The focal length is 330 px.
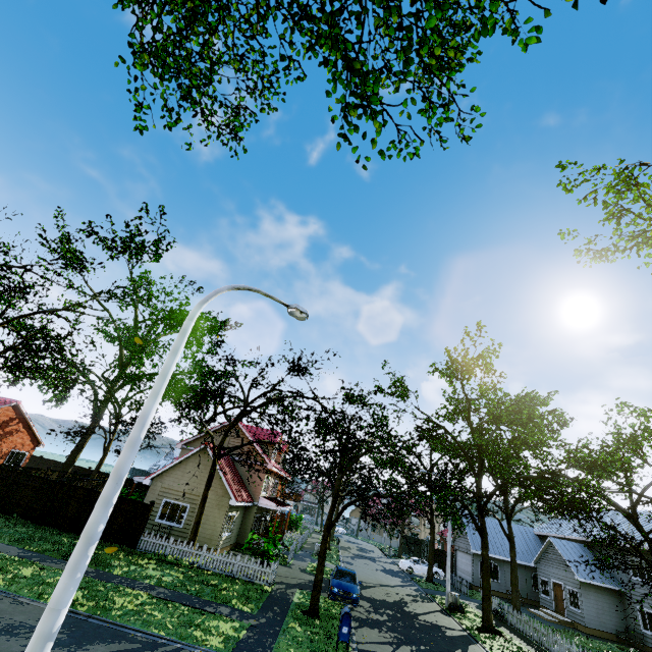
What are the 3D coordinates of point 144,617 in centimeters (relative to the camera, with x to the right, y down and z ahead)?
(-631, 1014, 1132)

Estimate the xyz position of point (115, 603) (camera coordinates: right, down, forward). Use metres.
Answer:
(-7.64, 10.08, 11.84)

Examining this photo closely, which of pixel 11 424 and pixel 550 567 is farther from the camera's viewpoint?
pixel 11 424

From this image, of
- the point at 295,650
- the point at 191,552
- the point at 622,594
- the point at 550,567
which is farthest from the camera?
the point at 550,567

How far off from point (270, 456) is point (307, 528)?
34798 millimetres

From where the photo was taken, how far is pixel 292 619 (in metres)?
14.0

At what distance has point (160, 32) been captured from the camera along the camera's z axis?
11609 mm

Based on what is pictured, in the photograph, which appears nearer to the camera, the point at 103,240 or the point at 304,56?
the point at 304,56

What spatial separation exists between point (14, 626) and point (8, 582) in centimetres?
338

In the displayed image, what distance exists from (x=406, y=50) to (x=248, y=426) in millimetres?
30117

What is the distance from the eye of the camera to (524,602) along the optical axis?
102 feet

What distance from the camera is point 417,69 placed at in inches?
575

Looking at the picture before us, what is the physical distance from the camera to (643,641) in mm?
22406

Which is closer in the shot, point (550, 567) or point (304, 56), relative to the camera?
point (304, 56)

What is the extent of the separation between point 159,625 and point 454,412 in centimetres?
2090

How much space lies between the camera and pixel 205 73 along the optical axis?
1372cm

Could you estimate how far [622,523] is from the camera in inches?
1122

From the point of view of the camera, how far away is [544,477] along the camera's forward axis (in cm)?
1892

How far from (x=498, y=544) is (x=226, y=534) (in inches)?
1111

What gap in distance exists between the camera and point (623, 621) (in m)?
24.1

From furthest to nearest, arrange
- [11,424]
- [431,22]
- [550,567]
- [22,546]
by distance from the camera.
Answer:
[11,424] → [550,567] → [22,546] → [431,22]

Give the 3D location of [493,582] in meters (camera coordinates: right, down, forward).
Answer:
(16.39, 25.06, 31.89)

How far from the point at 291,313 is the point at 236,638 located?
473 inches
